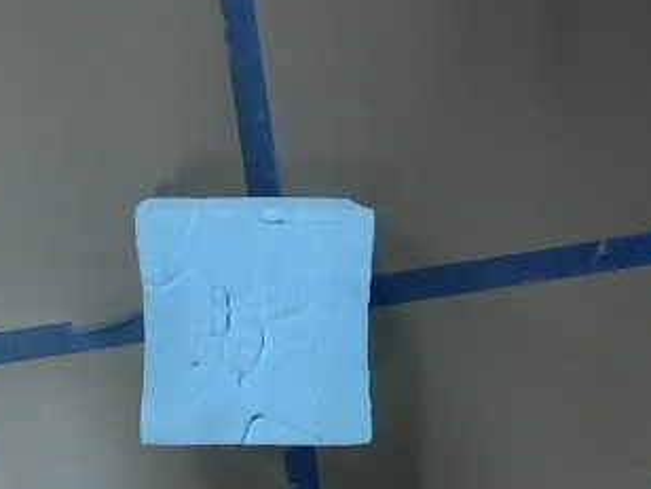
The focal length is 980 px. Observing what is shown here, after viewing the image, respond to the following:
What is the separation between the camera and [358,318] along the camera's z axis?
0.240m

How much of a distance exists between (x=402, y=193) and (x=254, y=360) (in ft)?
0.279

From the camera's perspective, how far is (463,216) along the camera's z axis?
0.303 metres

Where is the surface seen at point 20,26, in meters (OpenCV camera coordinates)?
(-0.088, -0.063, 0.282)

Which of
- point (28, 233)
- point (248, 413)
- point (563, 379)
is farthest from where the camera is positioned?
point (563, 379)

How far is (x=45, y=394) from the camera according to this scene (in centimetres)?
29.3

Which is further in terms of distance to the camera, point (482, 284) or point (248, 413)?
point (482, 284)

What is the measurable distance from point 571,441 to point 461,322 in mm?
53

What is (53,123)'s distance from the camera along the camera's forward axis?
0.937 feet

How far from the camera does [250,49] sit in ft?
0.952

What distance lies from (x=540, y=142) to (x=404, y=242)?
0.050 metres

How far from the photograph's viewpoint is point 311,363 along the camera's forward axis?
0.788ft

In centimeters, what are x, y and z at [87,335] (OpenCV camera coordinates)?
(-7.2, 2.8, 29.3)

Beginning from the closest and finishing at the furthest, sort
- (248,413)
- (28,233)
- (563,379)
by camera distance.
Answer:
(248,413), (28,233), (563,379)

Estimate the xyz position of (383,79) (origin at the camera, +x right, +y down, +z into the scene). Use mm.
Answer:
(17, -48, 296)

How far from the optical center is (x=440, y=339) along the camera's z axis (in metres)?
0.306

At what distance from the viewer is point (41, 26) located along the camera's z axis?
0.283 meters

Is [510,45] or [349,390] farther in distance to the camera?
[510,45]

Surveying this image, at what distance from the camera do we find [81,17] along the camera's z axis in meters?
0.284

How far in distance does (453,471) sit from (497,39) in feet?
0.435

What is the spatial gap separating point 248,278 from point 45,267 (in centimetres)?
8.4

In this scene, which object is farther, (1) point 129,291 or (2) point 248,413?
(1) point 129,291

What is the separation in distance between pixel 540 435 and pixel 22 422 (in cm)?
16.2
